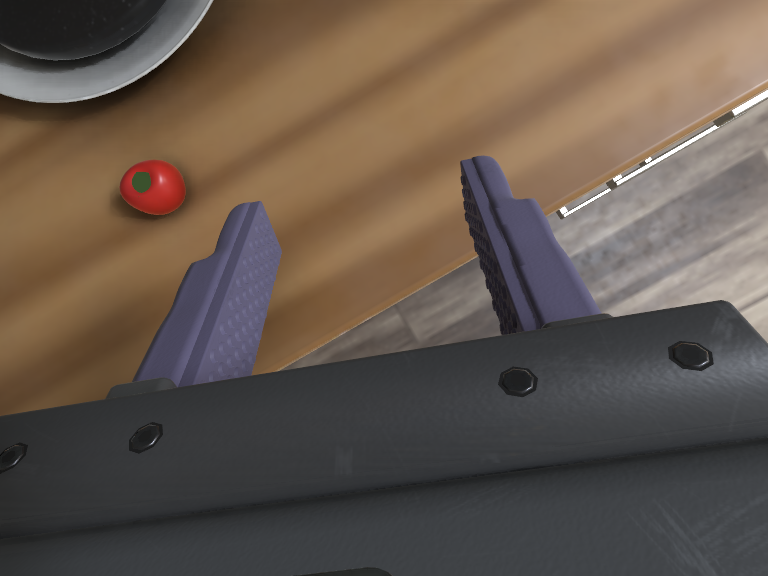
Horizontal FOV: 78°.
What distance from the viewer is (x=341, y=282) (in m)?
0.260

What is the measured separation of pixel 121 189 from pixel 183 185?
0.030m

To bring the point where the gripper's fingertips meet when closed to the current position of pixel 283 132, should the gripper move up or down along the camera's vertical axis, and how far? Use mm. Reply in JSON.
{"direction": "up", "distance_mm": 61}

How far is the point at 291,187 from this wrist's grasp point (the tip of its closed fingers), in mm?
126

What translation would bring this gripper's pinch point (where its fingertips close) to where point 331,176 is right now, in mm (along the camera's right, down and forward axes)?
(-23, -36, 111)

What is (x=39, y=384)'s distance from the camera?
0.913ft

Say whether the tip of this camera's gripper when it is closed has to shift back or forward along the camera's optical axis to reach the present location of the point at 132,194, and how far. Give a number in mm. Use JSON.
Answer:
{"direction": "forward", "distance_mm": 98}

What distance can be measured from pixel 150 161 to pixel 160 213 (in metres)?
0.028

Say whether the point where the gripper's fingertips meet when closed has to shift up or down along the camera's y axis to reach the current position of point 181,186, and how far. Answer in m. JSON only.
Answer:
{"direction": "up", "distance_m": 0.030}

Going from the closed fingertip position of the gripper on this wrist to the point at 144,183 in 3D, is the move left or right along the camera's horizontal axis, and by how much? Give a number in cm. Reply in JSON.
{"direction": "left", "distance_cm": 11.9}

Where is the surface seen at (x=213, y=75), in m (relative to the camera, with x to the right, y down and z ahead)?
(-0.097, -0.120, 0.269)

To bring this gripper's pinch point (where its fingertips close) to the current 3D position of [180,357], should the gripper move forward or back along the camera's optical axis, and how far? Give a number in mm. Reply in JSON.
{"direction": "back", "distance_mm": 55}

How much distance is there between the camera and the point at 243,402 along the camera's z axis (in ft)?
0.218

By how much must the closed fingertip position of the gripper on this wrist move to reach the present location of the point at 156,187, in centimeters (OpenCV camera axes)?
(-11.3, -2.7, 9.8)

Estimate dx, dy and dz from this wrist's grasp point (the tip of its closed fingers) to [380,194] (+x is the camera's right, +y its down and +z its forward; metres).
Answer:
(0.004, -0.026, 0.108)

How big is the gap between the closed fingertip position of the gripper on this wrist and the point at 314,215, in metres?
0.117

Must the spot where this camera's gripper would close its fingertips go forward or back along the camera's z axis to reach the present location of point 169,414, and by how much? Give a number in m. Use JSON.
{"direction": "back", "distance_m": 0.083}

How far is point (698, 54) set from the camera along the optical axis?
0.242 meters

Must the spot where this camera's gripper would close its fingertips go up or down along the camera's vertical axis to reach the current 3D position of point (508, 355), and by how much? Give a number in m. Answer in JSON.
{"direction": "down", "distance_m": 0.034}

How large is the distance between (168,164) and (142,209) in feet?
0.092
